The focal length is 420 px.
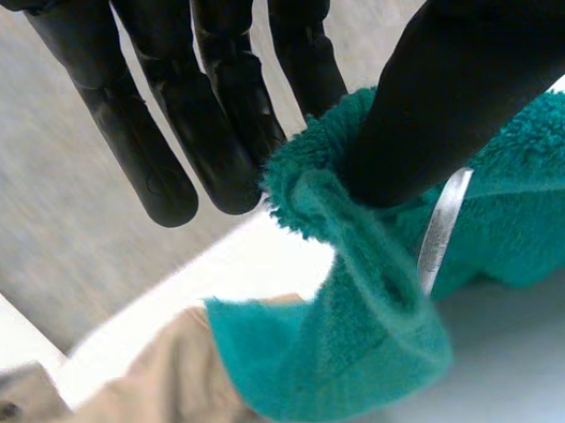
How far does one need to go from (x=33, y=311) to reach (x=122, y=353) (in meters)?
0.21

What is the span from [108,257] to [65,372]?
0.607ft

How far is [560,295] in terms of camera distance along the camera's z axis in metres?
0.29

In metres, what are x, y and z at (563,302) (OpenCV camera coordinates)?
(0.194, 0.063, 0.288)

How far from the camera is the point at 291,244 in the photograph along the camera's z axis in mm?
579

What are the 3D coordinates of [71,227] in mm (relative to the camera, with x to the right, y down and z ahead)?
(-335, 26, 664)

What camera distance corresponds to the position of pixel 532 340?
0.909 feet

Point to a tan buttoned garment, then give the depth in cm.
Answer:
(131, 419), 31.0 cm

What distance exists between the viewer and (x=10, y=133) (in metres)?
0.61

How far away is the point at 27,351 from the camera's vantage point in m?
0.60

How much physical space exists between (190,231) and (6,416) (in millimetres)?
414

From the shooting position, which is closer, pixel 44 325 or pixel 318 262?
pixel 318 262

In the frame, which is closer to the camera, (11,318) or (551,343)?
(551,343)

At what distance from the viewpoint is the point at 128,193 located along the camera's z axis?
681mm

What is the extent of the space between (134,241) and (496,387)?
0.59 meters

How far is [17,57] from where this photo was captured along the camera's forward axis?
59.2 cm

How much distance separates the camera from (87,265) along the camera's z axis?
685mm

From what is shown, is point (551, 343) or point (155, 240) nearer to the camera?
point (551, 343)
